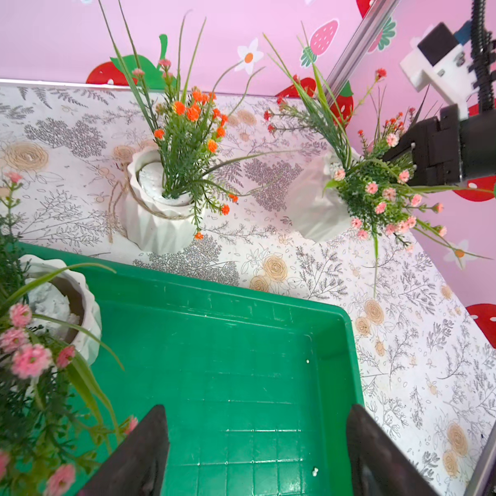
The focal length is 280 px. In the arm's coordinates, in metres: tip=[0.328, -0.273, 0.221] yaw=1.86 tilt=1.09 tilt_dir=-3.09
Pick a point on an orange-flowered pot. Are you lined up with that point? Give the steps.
Orange-flowered pot: at (152, 219)
Going straight down, the gripper lands at: (170, 436)
Gap right in the picture ≈ -0.057 m
Gap up in the picture ≈ 0.174 m
Picture right, in the arm's axes = (cos(yaw), sin(yaw)) = (cos(1.86), sin(1.86)) = (-0.285, 0.958)
Picture up, in the arm's axes = (-sin(yaw), cos(yaw)) = (-0.958, -0.285)
Move = gap right × picture right + gap up × picture up = -0.057 × (-0.285, 0.958) + 0.174 × (-0.958, -0.285) = (-0.150, -0.104) m
Goal = tip + move = (0.328, -0.273) + (-0.150, -0.104) = (0.178, -0.377) m
Length of the move = √((-0.150)² + (-0.104)²) = 0.183 m
Lined up (within 0.02 m)? 0.183 ≥ 0.02, so no
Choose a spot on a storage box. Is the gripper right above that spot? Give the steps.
Storage box: at (239, 365)
Going straight down, the gripper lands at: (170, 436)
Gap right in the picture ≈ 0.063 m
Gap up in the picture ≈ 0.064 m
Picture right, in the arm's axes = (cos(yaw), sin(yaw)) = (cos(1.86), sin(1.86)) = (-0.285, 0.958)
Picture up, in the arm's axes = (-sin(yaw), cos(yaw)) = (-0.958, -0.285)
Move = gap right × picture right + gap up × picture up = 0.063 × (-0.285, 0.958) + 0.064 × (-0.958, -0.285) = (-0.079, 0.042) m
Goal = tip + move = (0.328, -0.273) + (-0.079, 0.042) = (0.249, -0.231) m
Length of the move = √((-0.079)² + 0.042²) = 0.089 m
Lined up (within 0.02 m)? 0.089 ≥ 0.02, so no
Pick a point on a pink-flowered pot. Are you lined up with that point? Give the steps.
Pink-flowered pot: at (85, 313)
Going straight down, the gripper lands at: (170, 436)
Gap right in the picture ≈ -0.086 m
Gap up in the picture ≈ 0.075 m
Picture right, in the arm's axes = (cos(yaw), sin(yaw)) = (cos(1.86), sin(1.86)) = (-0.285, 0.958)
Picture up, in the arm's axes = (-sin(yaw), cos(yaw)) = (-0.958, -0.285)
Move = gap right × picture right + gap up × picture up = -0.086 × (-0.285, 0.958) + 0.075 × (-0.958, -0.285) = (-0.047, -0.104) m
Goal = tip + move = (0.328, -0.273) + (-0.047, -0.104) = (0.281, -0.377) m
Length of the move = √((-0.047)² + (-0.104)²) = 0.114 m
Lined up (within 0.02 m)? 0.114 ≥ 0.02, so no
